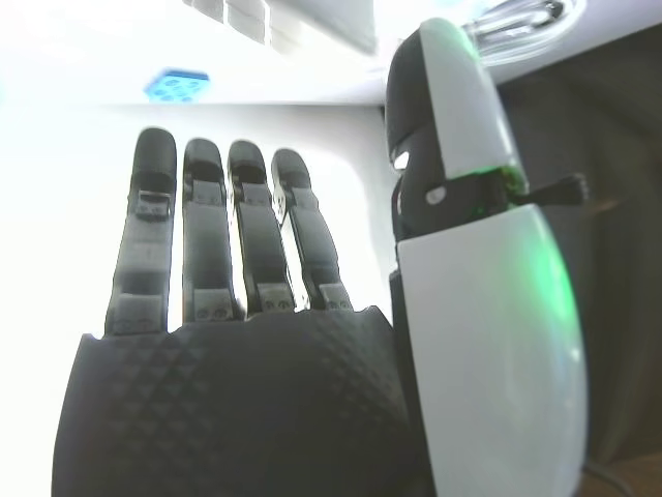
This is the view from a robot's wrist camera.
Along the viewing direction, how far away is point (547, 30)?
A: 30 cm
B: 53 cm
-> A
